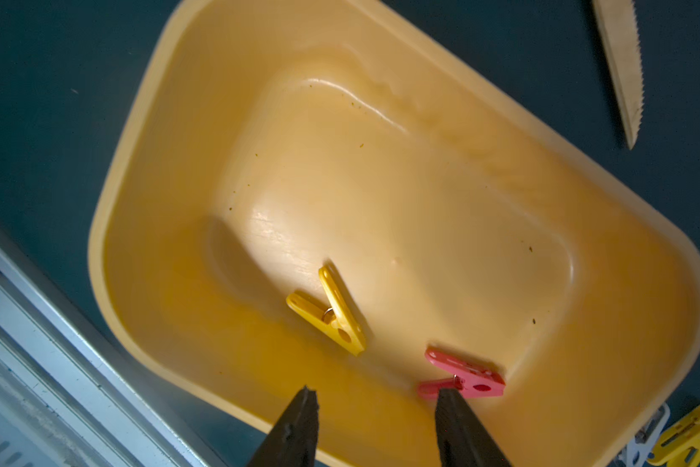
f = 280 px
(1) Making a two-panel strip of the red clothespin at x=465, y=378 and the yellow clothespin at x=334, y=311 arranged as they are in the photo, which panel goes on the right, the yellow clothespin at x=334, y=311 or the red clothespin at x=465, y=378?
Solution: the red clothespin
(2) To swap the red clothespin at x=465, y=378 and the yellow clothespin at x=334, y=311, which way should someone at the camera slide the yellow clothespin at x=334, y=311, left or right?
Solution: right
